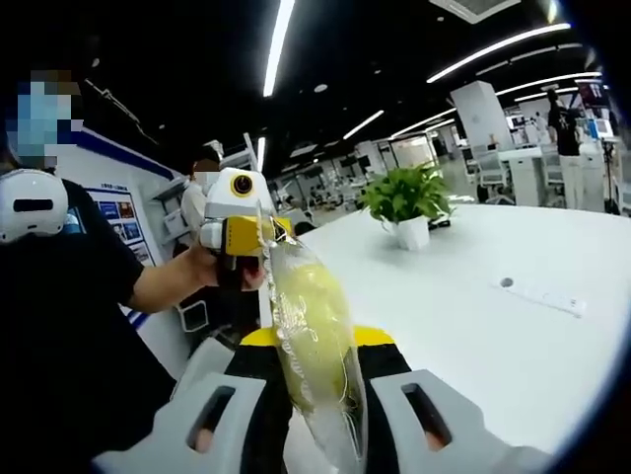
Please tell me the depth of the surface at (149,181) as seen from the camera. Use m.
Approximately 2.08 meters.
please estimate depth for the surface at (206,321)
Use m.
Approximately 1.55 meters.
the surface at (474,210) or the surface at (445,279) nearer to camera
The surface at (445,279).
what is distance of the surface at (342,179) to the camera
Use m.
Approximately 5.72 meters.
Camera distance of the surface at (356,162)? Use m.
Approximately 5.58 meters.
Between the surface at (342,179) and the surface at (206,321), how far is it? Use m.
Approximately 5.06 meters.
